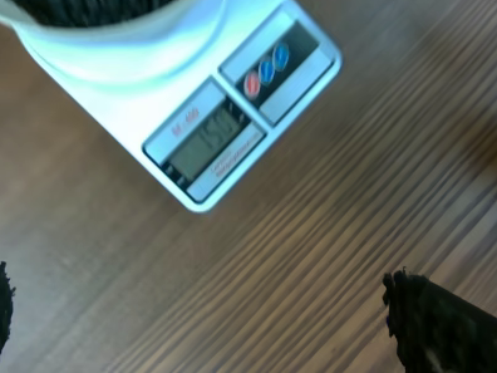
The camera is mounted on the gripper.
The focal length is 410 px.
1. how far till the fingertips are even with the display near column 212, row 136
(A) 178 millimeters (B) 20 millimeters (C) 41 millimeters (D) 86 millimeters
A
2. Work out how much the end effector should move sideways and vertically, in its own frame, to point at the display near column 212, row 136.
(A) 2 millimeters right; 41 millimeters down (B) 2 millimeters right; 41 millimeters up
A
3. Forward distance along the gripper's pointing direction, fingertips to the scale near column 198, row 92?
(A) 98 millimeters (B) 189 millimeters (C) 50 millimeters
B
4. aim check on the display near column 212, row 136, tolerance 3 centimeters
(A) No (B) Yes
A
